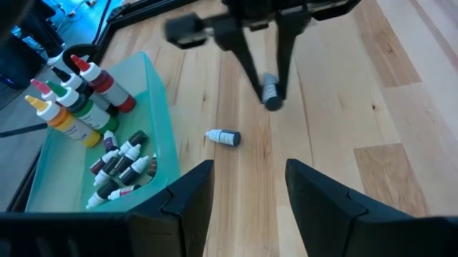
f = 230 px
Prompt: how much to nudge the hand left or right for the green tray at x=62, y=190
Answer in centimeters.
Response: 26.3 centimeters left, roughly.

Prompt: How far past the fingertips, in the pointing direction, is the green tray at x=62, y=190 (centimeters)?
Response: Looks like 19.6 centimeters.

